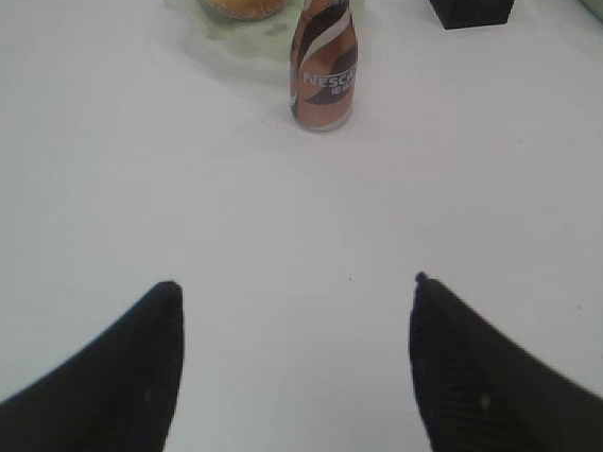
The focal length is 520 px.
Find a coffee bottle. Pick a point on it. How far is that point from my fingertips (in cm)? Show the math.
Where the fingertips would meet: at (297, 316), depth ≈ 12.0 cm
Coffee bottle: at (324, 58), depth ≈ 42.0 cm
Ahead = object depth - fingertip depth = 42.0 - 12.0 = 30.0 cm
Right of the fingertips ≈ 2.7 cm
Down from the fingertips ≈ -12.8 cm
Distance = sqrt(ahead^2 + right^2 + down^2) = sqrt(30.0^2 + 2.7^2 + (-12.8)^2) = 32.7 cm
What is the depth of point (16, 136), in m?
0.487
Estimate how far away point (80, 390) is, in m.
0.075
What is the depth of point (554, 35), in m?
0.572
